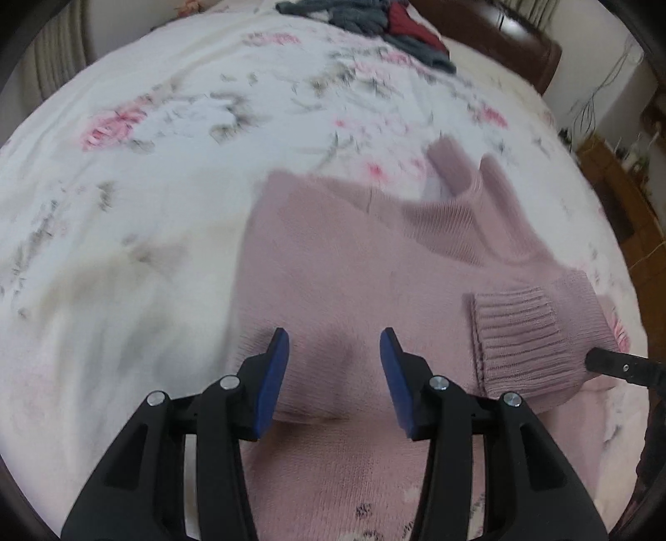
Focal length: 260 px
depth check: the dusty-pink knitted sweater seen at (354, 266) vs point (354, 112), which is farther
Point (354, 112).
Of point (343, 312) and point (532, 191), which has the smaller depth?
Point (343, 312).
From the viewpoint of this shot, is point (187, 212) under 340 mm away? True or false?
True.
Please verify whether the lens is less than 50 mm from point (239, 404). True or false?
False.
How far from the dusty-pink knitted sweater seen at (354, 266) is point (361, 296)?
21 mm.
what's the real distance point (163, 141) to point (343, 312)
233 mm.
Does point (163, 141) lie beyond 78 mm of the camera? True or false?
True.
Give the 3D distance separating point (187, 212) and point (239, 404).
142 mm.
